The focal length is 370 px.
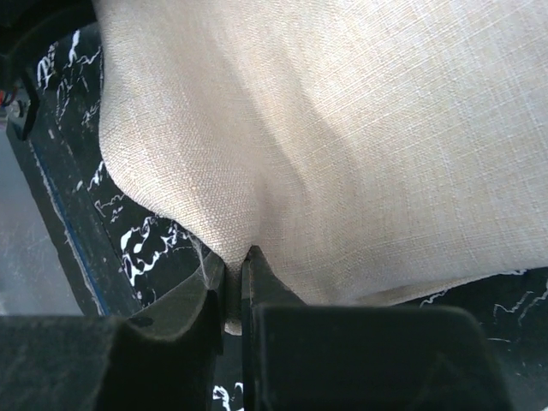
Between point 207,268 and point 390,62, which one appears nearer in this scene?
point 207,268

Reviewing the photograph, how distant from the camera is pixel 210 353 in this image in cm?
9.8

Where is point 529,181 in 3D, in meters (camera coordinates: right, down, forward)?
(0.085, -0.008, 0.127)

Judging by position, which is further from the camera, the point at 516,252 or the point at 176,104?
the point at 176,104

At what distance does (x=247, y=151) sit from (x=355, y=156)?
47 mm

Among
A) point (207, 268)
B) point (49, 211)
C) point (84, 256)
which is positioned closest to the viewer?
point (207, 268)

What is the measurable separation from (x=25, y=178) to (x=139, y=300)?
10.32 inches

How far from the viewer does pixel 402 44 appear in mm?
142

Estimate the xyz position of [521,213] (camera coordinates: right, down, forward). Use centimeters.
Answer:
(8.4, 0.3, 12.9)

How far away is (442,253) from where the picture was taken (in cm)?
14.6

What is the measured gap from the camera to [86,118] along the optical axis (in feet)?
1.031

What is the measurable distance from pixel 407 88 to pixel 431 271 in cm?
7.2

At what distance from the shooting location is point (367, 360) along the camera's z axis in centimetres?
3.1

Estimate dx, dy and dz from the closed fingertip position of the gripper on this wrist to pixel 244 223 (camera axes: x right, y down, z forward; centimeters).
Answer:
(0.3, -1.1, 0.7)

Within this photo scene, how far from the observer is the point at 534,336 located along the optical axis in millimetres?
132

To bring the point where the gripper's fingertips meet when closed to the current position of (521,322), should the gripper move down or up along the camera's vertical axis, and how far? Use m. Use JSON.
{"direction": "down", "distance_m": 0.022}

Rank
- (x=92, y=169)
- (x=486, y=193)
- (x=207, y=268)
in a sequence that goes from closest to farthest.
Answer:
(x=207, y=268)
(x=486, y=193)
(x=92, y=169)

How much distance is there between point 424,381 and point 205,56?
0.162m

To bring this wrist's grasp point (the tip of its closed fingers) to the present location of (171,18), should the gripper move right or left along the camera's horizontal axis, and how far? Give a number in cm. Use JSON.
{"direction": "left", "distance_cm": 2.8}

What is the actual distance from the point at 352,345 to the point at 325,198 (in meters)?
0.140

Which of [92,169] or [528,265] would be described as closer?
[528,265]

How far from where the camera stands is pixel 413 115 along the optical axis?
0.144m

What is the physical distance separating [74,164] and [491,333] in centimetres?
38.3

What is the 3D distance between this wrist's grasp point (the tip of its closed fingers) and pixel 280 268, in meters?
0.028

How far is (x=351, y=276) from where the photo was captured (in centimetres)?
17.0

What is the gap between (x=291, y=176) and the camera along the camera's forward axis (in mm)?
172

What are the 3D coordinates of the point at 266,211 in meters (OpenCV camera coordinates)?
(-0.003, 0.002, 0.165)
